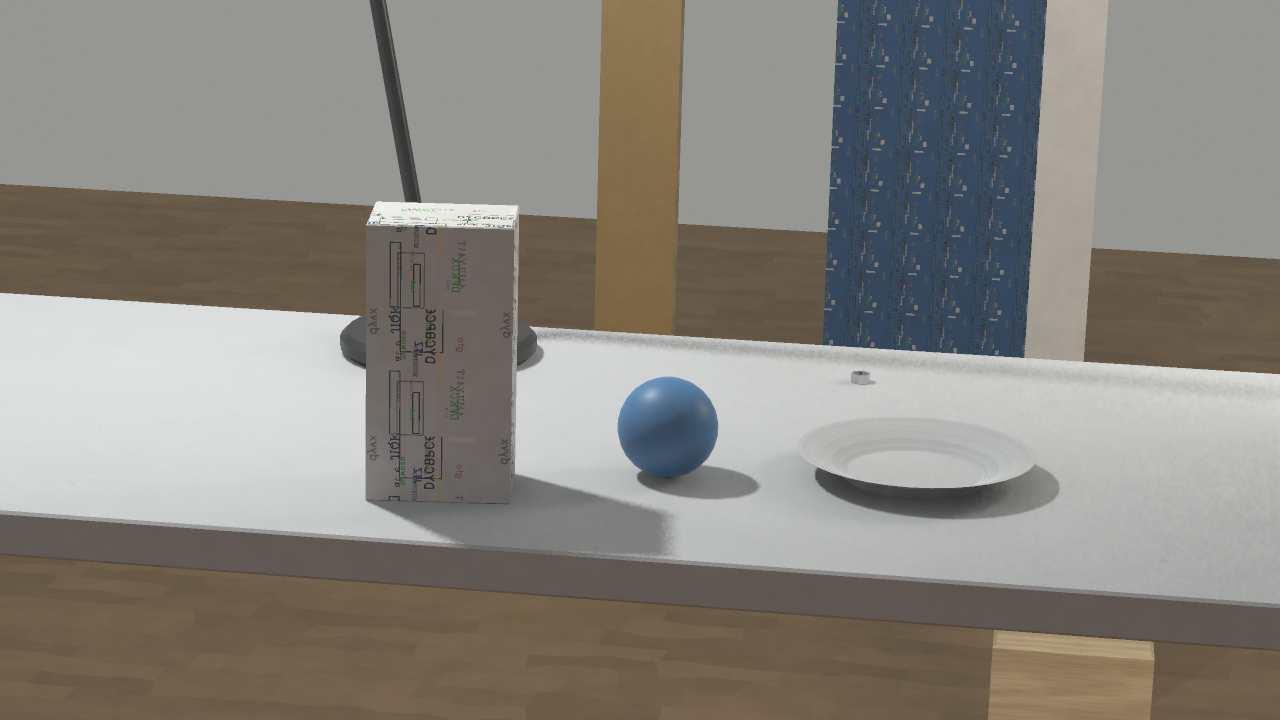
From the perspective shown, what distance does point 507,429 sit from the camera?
192.2cm

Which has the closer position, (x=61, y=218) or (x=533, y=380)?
(x=533, y=380)

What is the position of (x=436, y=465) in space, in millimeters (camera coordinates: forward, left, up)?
(1929, 130, -67)

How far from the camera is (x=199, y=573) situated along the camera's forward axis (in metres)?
4.44

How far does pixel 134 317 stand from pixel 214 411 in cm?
26.4

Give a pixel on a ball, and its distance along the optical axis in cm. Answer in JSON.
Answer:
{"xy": [667, 427], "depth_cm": 196.1}

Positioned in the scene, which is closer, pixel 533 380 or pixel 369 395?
pixel 369 395

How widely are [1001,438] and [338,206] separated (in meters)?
4.83

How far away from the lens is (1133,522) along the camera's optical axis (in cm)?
193.5

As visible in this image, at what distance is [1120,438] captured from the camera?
6.930 feet

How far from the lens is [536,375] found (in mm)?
2226

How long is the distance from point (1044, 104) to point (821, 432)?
162.8 centimetres

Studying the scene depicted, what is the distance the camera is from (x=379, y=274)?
189.5 cm

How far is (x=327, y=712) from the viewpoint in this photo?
12.934ft

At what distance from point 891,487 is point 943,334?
10.578 feet

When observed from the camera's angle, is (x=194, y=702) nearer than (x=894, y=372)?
No

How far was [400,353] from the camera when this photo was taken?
1909 millimetres

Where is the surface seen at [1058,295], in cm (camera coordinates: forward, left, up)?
(365.7, -50.7, 7.8)
